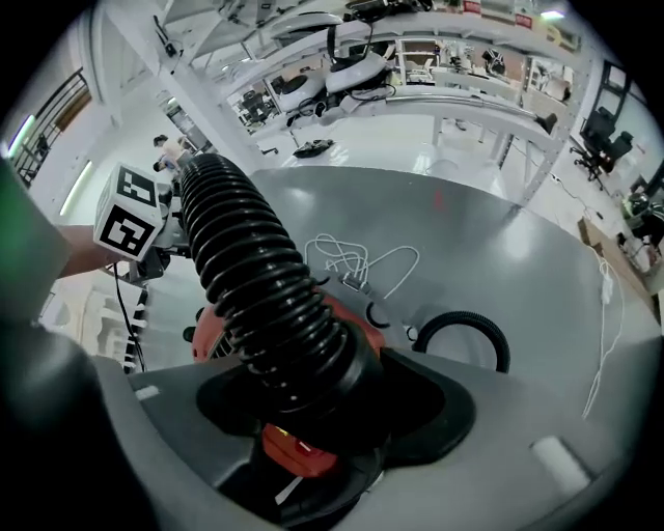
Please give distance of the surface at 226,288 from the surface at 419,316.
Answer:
Just about 56.0 cm.
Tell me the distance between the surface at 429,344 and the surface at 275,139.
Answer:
Roughly 345.6 cm in a straight line.
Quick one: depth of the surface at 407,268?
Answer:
Close to 55.5 cm.
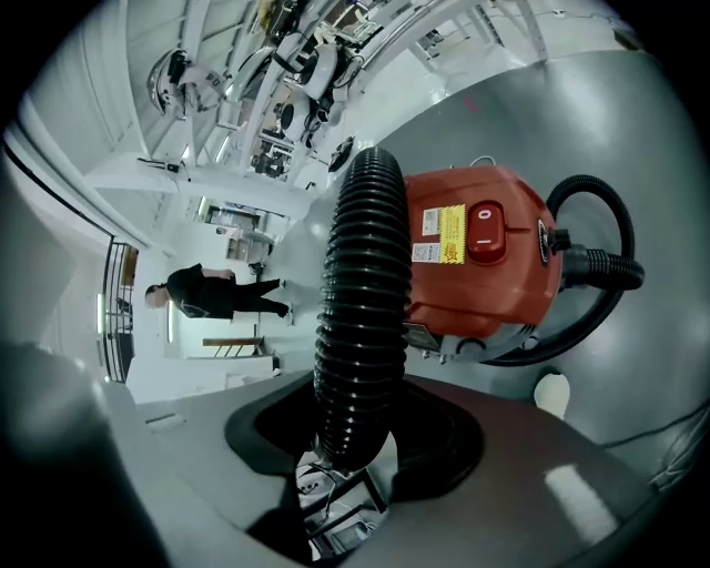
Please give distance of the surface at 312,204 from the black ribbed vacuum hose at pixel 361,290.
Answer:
Just about 181.6 cm.
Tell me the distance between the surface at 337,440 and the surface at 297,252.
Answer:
Roughly 193.7 cm in a straight line.
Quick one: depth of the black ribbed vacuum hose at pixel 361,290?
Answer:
Close to 7.5 cm.
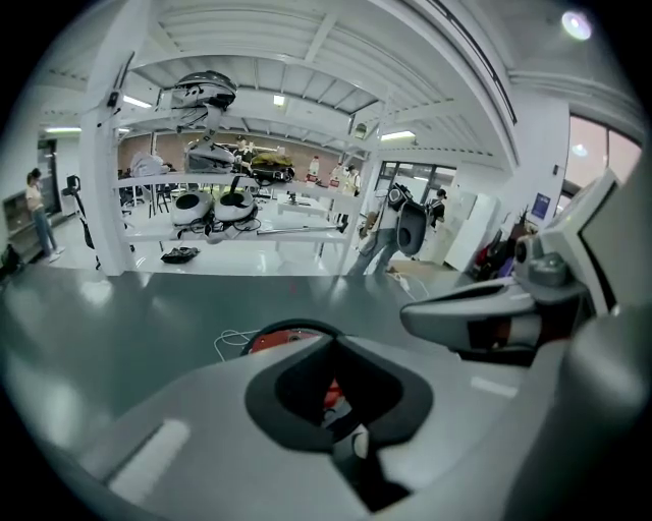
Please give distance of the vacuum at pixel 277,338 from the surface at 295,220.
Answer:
Just about 123.8 cm.
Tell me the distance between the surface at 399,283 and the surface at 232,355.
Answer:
Roughly 160.9 cm in a straight line.
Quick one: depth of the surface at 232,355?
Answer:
Close to 62.2 cm.
